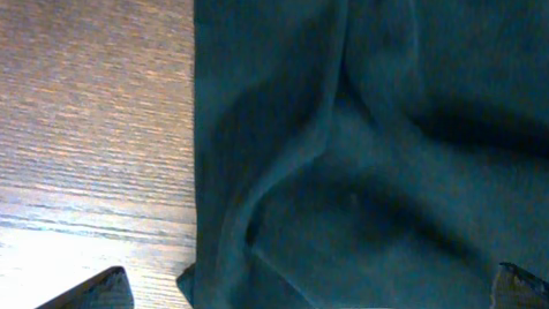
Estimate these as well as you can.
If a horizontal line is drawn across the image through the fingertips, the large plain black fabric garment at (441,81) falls above it.
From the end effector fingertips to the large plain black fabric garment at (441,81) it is 0.121 metres.
